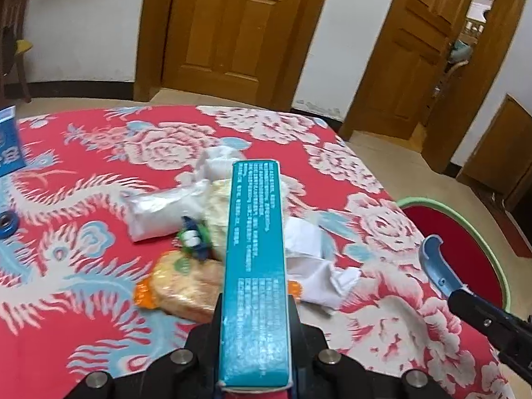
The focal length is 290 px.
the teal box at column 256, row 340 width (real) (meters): 0.020
